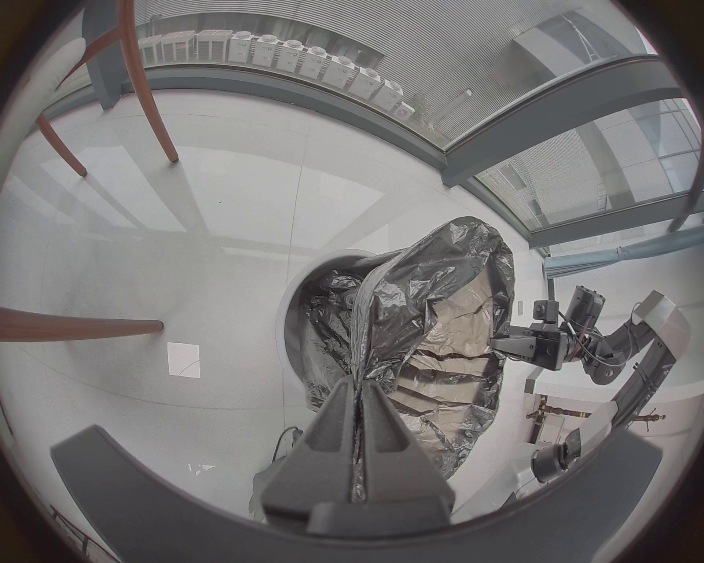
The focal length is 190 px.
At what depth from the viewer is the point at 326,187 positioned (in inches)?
19.84

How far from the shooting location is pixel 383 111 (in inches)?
22.09

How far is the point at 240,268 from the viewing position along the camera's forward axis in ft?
1.278

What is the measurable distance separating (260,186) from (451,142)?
80.6cm

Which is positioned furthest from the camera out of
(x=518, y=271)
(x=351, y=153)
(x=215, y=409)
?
(x=518, y=271)

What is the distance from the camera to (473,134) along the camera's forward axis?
23.06 inches

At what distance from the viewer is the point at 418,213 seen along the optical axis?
66.6 cm

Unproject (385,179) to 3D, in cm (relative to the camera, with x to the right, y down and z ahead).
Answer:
(11.5, -35.3, 61.2)

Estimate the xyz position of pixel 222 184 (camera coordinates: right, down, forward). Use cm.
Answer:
(-31.5, -23.2, 37.4)

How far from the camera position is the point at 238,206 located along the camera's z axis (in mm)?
392

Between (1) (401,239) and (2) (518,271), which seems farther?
(2) (518,271)

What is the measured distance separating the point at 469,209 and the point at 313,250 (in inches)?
34.71

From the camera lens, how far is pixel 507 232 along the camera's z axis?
114.6 centimetres

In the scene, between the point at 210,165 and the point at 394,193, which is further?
the point at 394,193

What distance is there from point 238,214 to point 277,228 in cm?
9.8

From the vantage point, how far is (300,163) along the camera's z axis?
1.550 ft

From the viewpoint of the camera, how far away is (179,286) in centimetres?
32.4

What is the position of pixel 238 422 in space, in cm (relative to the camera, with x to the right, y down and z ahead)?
(-27.3, 33.9, 34.3)

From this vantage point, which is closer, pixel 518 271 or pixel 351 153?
pixel 351 153

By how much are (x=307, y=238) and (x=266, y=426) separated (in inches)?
19.11

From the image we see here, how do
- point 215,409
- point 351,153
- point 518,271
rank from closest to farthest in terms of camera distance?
point 215,409 → point 351,153 → point 518,271

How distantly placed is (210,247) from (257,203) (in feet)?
0.501

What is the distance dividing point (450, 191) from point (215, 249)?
37.76 inches
